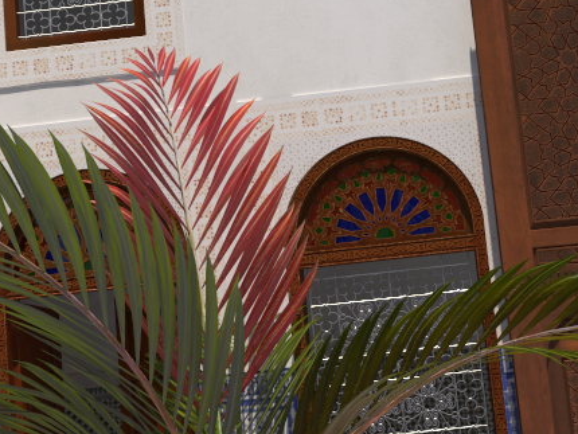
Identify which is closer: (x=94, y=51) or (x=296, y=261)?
(x=296, y=261)

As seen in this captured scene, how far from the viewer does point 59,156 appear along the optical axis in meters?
2.44

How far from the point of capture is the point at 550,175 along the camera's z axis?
3.65 metres

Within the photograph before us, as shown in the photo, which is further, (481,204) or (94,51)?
(94,51)

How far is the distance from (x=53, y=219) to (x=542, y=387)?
1693 mm

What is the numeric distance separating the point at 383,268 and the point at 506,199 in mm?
2479

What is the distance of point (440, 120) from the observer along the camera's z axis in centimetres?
382

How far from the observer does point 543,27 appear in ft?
12.3

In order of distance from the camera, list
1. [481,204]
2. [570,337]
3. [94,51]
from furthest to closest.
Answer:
[94,51] → [481,204] → [570,337]

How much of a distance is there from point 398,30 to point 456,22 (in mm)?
192

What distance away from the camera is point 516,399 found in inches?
139

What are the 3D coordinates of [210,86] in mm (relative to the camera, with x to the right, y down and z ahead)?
(-210, -352, 3263)

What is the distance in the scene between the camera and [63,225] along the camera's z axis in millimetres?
2494

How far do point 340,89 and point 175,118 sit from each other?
21.8 inches

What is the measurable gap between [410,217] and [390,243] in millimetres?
113

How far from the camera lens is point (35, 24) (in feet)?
21.7

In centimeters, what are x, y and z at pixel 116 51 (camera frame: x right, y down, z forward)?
(-57, -55, 402)

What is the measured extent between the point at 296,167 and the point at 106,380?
1.32m

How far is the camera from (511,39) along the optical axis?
3.75 m

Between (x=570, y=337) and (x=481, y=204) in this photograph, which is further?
(x=481, y=204)

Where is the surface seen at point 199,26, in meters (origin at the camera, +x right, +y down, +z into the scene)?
(-0.29, -0.63, 4.01)

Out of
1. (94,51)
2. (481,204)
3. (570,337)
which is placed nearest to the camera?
(570,337)

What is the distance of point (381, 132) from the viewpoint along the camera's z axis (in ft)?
12.6
